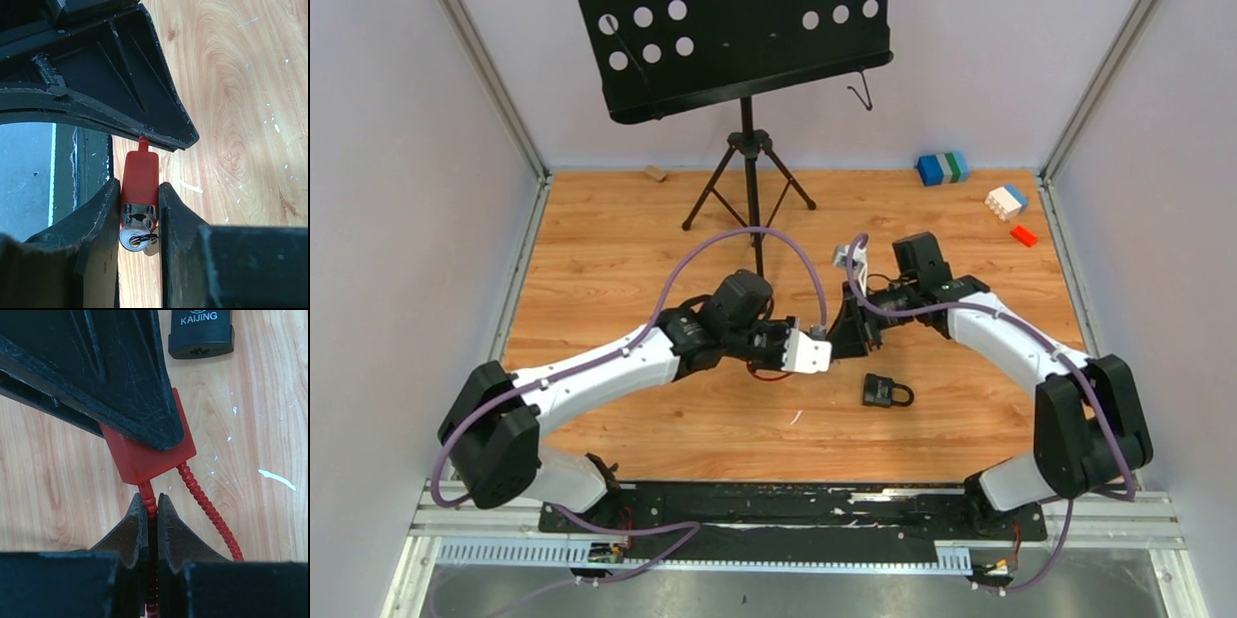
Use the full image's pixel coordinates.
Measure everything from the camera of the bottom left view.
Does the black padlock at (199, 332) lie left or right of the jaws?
Right
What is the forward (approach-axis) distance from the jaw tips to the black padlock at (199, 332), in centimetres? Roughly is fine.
16 cm
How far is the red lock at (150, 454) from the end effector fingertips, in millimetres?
48 mm
